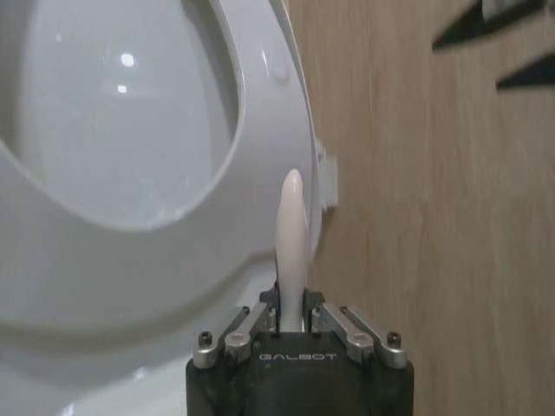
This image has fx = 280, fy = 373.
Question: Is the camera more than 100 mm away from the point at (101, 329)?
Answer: Yes.

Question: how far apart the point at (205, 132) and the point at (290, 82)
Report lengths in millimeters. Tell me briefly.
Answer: Best guess: 106 mm.

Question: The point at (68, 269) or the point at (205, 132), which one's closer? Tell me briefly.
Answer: The point at (68, 269) is in front.

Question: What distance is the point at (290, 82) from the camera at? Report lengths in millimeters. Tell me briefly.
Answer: The point at (290, 82) sits about 322 mm away.

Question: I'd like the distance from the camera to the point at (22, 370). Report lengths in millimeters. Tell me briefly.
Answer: About 181 mm.

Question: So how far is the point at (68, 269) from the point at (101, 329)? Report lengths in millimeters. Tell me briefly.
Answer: Somewhere around 46 mm.

